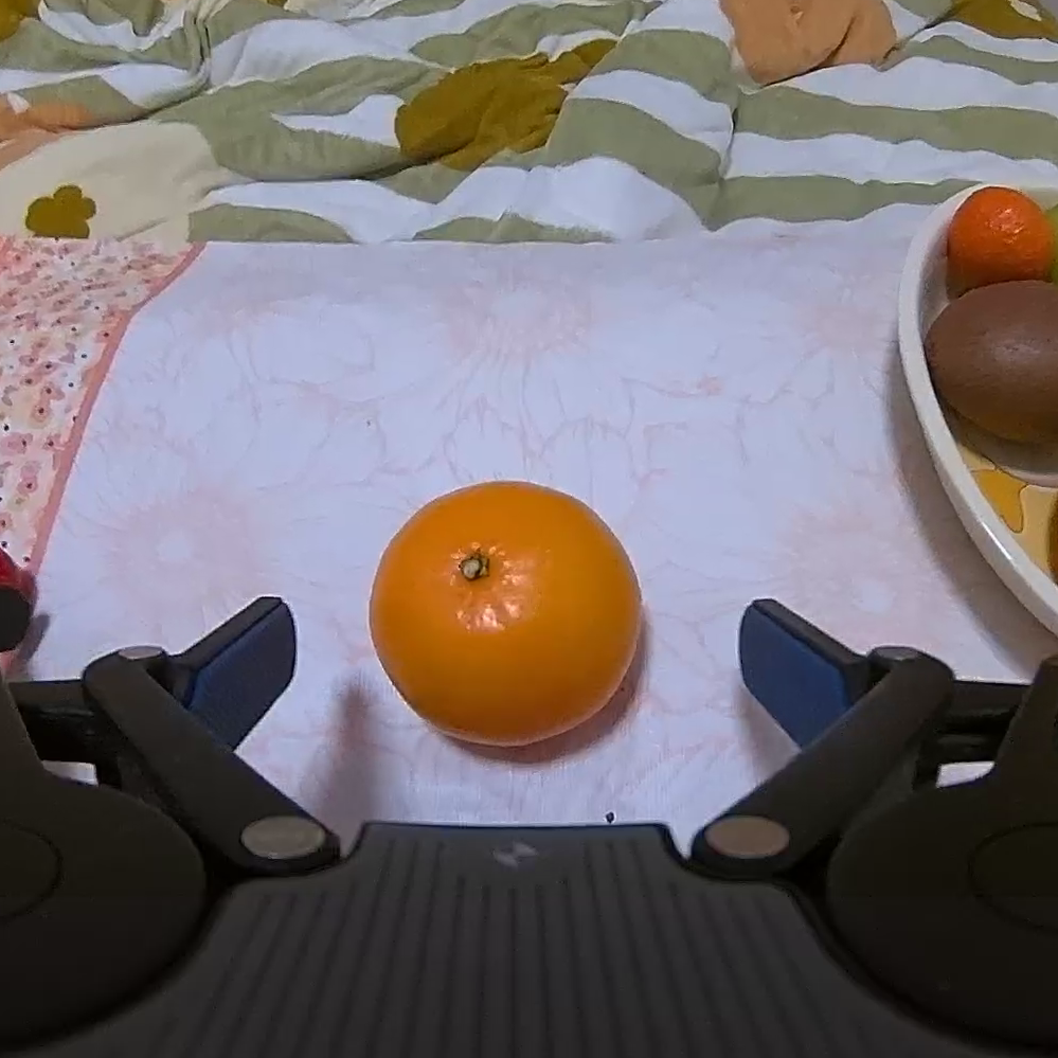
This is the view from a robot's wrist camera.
### Would it be wrong to say the kiwi is in the left half of the picture?
yes

### Suppose a half-photo thumbnail must exclude the kiwi. Which half, right or left, should it show?
left

